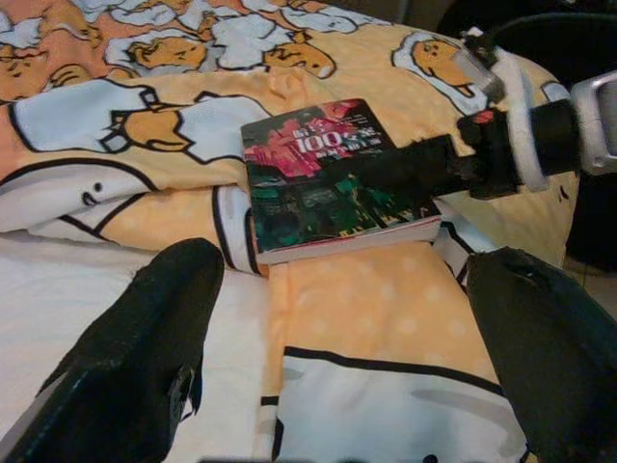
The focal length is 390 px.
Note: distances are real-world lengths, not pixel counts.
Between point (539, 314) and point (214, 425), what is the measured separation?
220 mm

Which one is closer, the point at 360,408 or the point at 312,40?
the point at 360,408

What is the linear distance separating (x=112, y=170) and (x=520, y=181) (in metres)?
0.299

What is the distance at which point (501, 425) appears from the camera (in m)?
0.240

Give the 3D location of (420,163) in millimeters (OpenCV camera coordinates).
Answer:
(79, -50, 278)

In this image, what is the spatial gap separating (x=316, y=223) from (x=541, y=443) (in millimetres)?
233

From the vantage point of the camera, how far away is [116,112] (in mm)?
383

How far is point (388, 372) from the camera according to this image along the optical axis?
0.796 feet

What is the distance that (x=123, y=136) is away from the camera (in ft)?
1.157

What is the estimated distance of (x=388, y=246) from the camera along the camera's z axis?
288 mm

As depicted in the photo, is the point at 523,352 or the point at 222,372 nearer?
the point at 523,352

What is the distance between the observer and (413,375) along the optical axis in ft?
0.795

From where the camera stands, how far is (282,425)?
0.743ft

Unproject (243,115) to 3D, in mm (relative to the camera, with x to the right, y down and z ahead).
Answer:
(-72, -126, 412)

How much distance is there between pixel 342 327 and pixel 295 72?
321 mm

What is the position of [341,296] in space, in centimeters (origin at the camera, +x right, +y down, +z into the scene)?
(2.1, 4.3, 26.8)

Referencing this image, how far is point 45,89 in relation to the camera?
457mm

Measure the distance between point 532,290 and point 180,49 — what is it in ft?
2.022

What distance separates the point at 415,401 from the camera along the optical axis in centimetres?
23.7

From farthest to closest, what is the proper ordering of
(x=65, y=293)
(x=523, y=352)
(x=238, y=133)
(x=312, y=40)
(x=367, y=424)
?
(x=312, y=40) > (x=238, y=133) > (x=65, y=293) > (x=367, y=424) > (x=523, y=352)

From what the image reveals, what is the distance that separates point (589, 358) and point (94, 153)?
344 millimetres

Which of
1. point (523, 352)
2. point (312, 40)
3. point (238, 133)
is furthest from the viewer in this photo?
point (312, 40)

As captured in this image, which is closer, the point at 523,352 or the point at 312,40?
the point at 523,352
